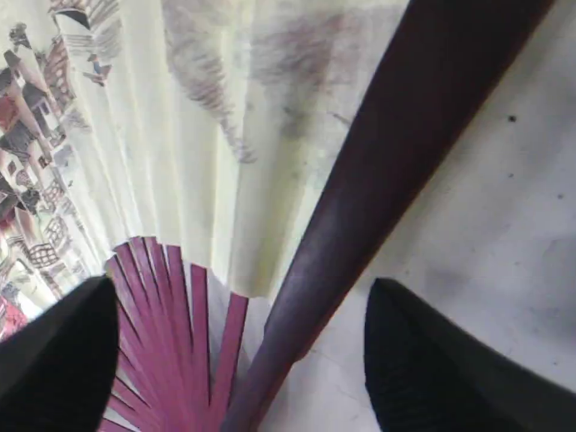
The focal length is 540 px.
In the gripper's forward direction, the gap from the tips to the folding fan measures 77 mm.
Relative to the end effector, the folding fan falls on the left.
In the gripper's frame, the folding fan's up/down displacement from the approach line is 30 mm up.
